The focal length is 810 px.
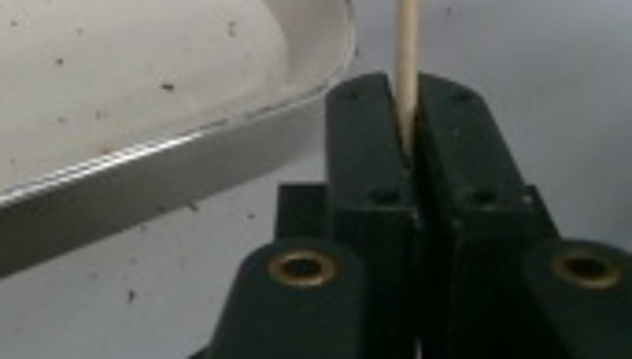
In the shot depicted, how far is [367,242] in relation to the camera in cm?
7.7

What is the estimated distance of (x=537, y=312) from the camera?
0.217ft

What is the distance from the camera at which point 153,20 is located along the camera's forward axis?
0.170 metres

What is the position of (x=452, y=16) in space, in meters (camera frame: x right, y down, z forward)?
(0.039, -0.046, 0.224)

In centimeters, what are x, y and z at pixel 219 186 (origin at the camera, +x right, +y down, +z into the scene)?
(-1.9, 0.1, 16.0)

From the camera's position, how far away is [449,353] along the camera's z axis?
0.254 feet

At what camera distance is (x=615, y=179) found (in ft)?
0.715

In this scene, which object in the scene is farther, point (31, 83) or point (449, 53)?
point (449, 53)

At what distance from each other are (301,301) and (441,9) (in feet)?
0.559

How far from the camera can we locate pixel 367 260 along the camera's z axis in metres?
0.078

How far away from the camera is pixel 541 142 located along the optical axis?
21.2 cm

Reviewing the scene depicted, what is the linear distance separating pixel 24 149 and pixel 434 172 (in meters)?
0.086

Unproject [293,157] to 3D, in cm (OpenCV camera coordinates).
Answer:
(-0.5, -0.5, 17.2)

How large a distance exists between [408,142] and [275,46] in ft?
0.310

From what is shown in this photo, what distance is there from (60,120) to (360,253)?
8.9 cm

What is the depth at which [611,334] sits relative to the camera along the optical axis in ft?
0.203

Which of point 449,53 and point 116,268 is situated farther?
point 449,53

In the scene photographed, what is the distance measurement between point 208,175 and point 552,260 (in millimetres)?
99

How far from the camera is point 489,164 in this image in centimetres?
8.1

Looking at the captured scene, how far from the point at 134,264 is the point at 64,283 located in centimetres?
1.3
